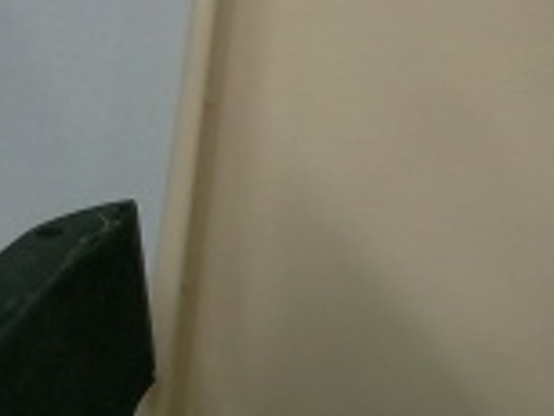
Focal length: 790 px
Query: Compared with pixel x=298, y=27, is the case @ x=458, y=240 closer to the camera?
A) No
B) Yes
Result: B
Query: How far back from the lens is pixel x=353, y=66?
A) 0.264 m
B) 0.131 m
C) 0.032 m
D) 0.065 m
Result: B
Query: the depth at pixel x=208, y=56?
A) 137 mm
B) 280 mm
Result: A
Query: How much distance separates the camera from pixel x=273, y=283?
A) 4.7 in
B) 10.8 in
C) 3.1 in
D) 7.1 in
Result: A
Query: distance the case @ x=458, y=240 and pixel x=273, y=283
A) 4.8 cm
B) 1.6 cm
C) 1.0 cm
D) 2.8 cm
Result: D
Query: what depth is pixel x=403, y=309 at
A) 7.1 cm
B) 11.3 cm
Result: B
